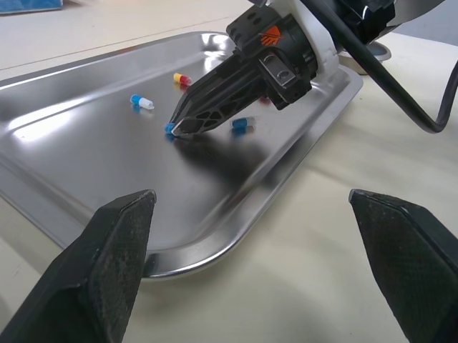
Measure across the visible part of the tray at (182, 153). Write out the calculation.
Physical span ≈ 21.0 cm
Opposite edges: (6, 199), (340, 112)
Span in the image = √((340 − 6)² + (199 − 112)²) = 345 px
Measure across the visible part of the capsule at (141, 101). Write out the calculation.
Physical span ≈ 2.2 cm
Opposite edges: (130, 97), (153, 107)
Span in the image = √((153 − 130)² + (107 − 97)²) = 25 px
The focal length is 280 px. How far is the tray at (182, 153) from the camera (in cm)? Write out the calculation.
Distance from the camera = focal length × physical span / span in the image = 280 × 21.0 / 345 = 17.0 cm
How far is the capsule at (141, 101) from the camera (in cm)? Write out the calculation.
Distance from the camera = focal length × physical span / span in the image = 280 × 2.2 / 25 = 24.6 cm
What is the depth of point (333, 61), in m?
0.164
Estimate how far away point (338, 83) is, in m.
0.287
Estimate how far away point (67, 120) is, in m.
0.212
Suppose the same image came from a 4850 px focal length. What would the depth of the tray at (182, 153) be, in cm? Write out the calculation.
Distance from the camera = focal length × physical span / span in the image = 4850 × 21.0 / 345 = 295.2 cm
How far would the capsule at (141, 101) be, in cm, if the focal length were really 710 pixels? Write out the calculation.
Distance from the camera = focal length × physical span / span in the image = 710 × 2.2 / 25 = 62.5 cm
